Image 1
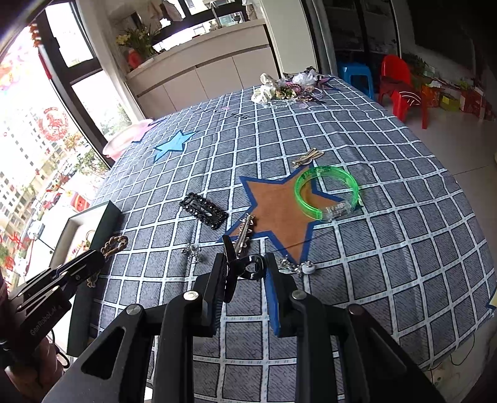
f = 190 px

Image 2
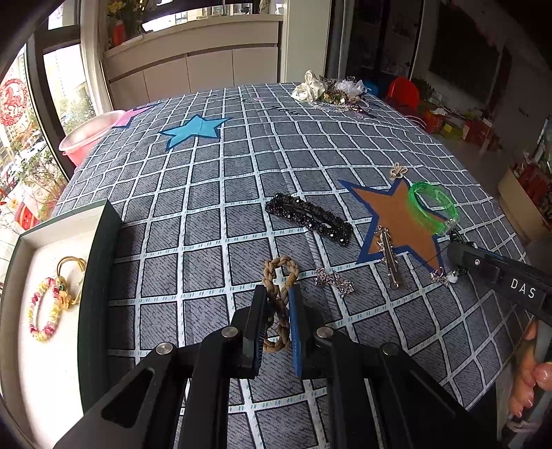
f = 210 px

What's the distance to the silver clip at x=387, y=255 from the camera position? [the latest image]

around 16.4 centimeters

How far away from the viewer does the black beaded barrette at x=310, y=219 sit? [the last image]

around 18.4 centimeters

